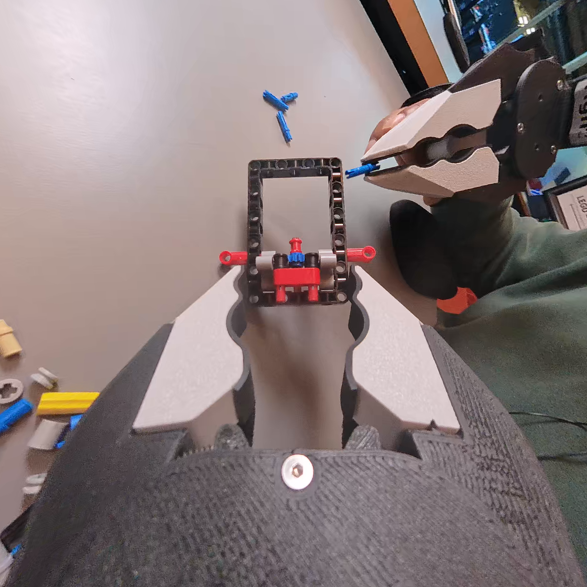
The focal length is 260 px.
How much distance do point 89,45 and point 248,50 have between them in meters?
0.130

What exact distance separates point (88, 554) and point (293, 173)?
0.165 metres

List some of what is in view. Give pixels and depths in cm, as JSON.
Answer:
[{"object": "pin", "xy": [360, 170], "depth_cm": 15.9}, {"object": "green sleeve", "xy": [529, 318], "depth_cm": 26.6}, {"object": "worktop", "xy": [104, 148], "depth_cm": 12.8}]

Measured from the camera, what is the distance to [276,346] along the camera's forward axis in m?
0.169

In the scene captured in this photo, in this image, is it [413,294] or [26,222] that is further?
[413,294]

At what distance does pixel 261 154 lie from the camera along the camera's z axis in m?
0.200

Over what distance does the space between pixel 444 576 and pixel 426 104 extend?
0.209 meters

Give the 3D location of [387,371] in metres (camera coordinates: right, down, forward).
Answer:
(0.027, 0.022, 0.075)

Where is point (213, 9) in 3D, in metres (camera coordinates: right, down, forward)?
(-0.060, -0.214, 0.199)

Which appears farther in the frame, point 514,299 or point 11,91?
point 514,299

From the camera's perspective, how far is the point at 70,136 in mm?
119

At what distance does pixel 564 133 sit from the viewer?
0.189 m

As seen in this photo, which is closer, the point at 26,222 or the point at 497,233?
the point at 26,222

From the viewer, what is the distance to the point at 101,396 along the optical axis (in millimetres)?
69

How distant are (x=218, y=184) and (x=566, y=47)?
23.263 ft

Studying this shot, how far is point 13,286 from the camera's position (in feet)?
0.320

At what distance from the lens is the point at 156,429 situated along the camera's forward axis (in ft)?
0.204

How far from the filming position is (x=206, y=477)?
0.050m
